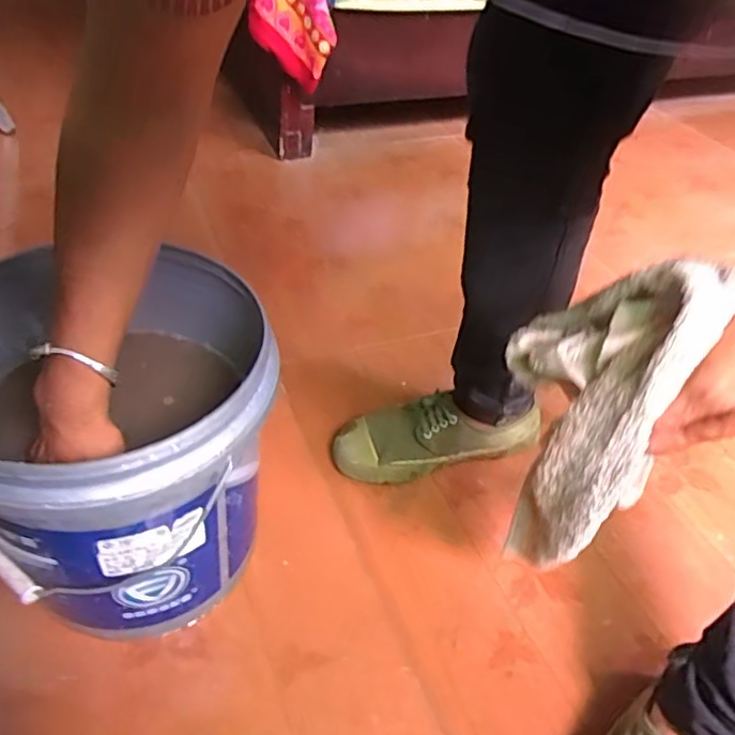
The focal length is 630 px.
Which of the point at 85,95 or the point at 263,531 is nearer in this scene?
the point at 85,95

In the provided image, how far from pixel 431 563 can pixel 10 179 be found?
1.401 m

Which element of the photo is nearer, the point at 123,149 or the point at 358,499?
the point at 123,149

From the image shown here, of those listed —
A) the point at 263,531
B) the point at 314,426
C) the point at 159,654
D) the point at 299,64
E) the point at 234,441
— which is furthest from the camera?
the point at 299,64

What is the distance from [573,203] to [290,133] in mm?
885

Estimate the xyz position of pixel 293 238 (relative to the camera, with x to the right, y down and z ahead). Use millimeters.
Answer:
(-143, -247, 1219)

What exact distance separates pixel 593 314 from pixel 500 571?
34.9 centimetres

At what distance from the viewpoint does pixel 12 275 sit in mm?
514

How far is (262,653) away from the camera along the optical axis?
0.551 m

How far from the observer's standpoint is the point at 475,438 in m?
0.706

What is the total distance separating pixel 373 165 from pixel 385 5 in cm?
29.3

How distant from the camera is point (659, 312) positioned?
1.161 ft

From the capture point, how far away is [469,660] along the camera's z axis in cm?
56.9

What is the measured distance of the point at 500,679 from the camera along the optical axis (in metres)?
0.557

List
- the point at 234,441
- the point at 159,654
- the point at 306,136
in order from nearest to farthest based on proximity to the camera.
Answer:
the point at 234,441 < the point at 159,654 < the point at 306,136

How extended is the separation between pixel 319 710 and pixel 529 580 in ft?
0.810

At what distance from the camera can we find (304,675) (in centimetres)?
54.8

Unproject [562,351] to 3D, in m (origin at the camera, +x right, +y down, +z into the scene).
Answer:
(0.110, -0.008, 0.370)

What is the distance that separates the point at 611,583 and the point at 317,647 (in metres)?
0.308

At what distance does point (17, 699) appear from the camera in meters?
0.476

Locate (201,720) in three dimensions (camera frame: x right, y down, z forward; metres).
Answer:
(-0.138, 0.295, 0.499)

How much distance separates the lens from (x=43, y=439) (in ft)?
1.423

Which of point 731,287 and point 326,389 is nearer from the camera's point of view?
point 731,287
